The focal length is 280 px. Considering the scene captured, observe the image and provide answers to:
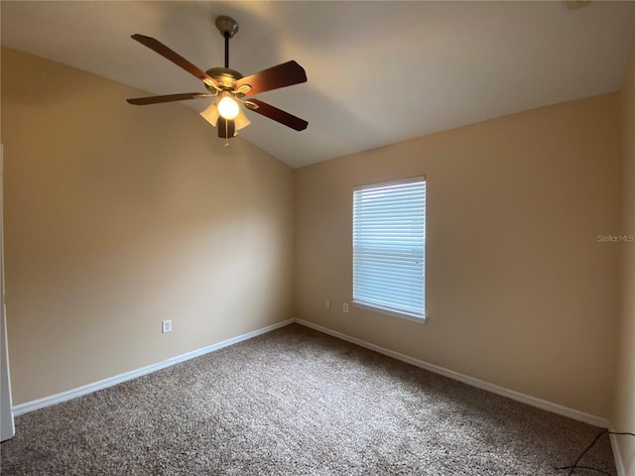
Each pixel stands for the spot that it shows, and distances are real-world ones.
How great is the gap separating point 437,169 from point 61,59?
3355 mm

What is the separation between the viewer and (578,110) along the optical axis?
6.62 ft

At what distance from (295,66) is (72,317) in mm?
2694

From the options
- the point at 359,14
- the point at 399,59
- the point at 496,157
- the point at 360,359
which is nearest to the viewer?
the point at 359,14

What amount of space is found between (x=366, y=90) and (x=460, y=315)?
2.18 m

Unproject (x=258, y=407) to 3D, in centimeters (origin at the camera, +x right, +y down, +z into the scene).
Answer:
(-48, 136, 224)

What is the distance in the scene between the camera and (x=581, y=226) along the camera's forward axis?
202cm

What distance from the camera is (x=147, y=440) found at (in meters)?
1.88

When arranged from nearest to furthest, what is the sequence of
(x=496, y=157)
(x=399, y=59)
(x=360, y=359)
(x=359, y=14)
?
(x=359, y=14) → (x=399, y=59) → (x=496, y=157) → (x=360, y=359)

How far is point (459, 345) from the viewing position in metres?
2.61

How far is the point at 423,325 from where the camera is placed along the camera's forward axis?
9.35ft

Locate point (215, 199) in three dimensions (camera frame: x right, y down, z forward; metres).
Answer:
(-1.20, -0.45, 3.29)

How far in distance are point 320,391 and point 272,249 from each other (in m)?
2.01

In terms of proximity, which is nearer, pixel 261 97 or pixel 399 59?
pixel 399 59

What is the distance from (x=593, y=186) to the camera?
77.7 inches

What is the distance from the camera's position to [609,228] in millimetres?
1923

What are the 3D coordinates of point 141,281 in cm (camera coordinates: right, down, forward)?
(-174, 43, 275)

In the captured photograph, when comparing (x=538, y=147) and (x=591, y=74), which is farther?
(x=538, y=147)

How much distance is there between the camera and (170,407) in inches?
88.1

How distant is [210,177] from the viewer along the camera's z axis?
10.6 ft

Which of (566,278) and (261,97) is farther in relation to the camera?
(261,97)

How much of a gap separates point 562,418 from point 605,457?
1.16 ft

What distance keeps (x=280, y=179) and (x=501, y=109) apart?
2.68m
